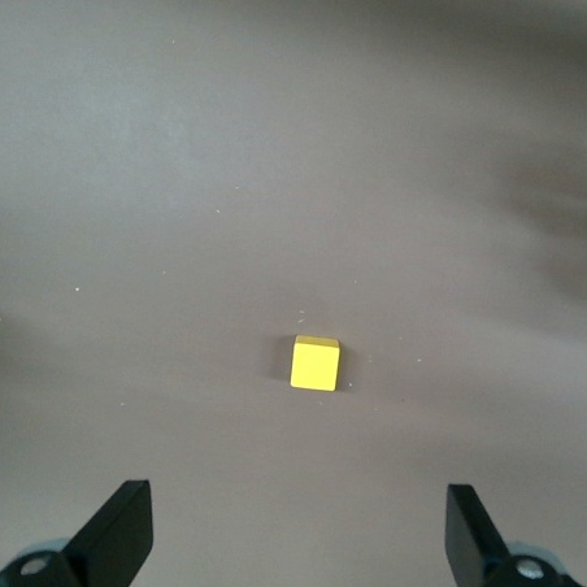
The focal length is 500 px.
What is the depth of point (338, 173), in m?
0.568
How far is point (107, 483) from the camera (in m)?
0.623
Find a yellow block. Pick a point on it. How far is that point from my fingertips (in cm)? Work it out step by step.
Where the fingertips would meet: at (303, 496), depth ≈ 16.4 cm
Yellow block: at (314, 356), depth ≈ 54.8 cm
Ahead = object depth - fingertip depth = 54.8 - 16.4 = 38.4 cm
Right of the fingertips ≈ -1.3 cm
Down from the fingertips ≈ -1.3 cm
Distance = √(ahead² + right² + down²) = √(38.4² + (-1.3)² + (-1.3)²) = 38.4 cm
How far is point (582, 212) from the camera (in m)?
0.574
